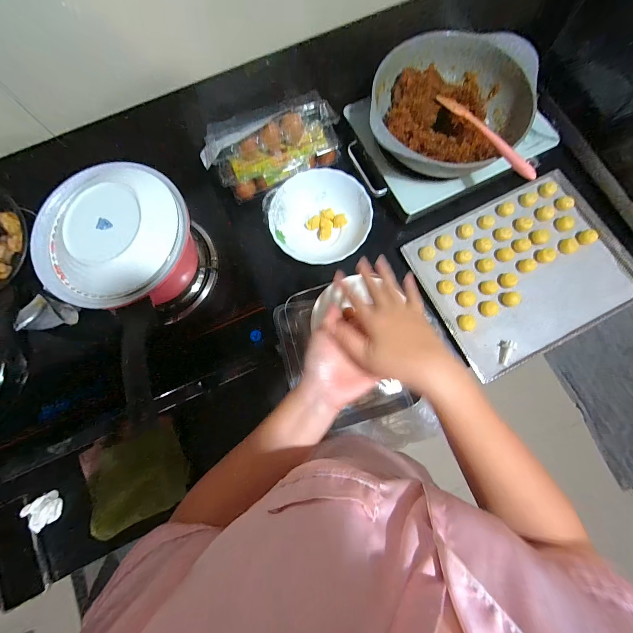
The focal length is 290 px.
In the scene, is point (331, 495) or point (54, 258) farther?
point (54, 258)

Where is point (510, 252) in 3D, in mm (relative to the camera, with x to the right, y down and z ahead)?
(396, -131, 599)

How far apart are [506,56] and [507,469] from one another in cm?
70.0

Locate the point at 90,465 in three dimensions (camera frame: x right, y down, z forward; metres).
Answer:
(-0.395, 0.260, 0.512)

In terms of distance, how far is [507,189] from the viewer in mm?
642

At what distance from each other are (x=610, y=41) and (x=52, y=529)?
1.310m

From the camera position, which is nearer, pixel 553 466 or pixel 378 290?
pixel 378 290

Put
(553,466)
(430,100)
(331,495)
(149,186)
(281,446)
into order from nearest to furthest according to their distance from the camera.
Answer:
(331,495)
(281,446)
(149,186)
(430,100)
(553,466)

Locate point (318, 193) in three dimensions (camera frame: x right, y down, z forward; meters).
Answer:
(0.004, -0.257, 0.611)

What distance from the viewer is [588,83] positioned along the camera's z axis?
573 mm

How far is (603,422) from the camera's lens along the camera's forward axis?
1255mm

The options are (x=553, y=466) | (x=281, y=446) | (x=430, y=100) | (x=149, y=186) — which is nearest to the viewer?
(x=281, y=446)

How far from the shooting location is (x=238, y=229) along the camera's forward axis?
60.2 centimetres

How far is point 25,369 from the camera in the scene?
20.16 inches

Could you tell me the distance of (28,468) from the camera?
0.526m

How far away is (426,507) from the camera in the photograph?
0.242m

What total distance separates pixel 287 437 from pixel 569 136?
84.1 cm

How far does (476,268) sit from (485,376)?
0.699 ft

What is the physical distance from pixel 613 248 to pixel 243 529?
80.8cm

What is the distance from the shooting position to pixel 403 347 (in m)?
0.292

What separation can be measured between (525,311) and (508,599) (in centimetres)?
51.8

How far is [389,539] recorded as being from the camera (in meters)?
0.217

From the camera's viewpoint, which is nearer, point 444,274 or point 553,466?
point 444,274
